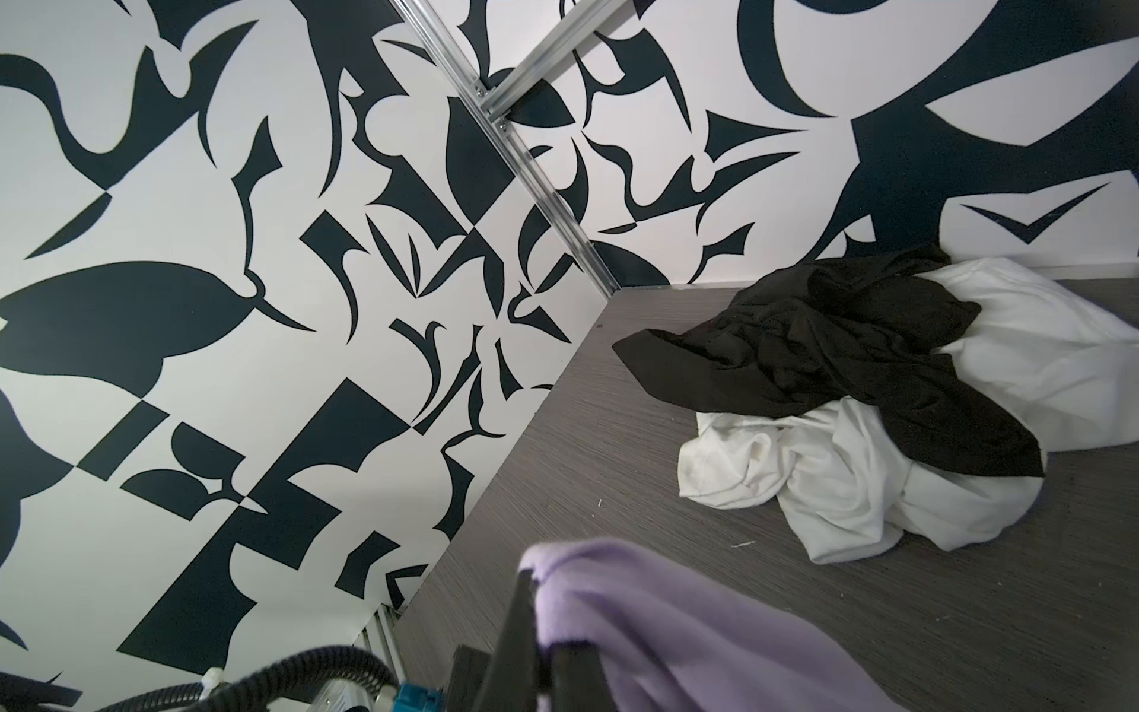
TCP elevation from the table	0.340 m
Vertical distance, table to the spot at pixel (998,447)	0.057 m
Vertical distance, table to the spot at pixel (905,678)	0.000 m
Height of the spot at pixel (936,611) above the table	0.000 m
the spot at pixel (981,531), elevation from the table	0.016 m
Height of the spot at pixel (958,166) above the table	0.096 m
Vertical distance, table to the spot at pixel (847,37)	0.242 m
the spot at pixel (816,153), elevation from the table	0.146 m
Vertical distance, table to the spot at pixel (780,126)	0.188 m
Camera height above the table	0.416 m
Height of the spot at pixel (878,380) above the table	0.075 m
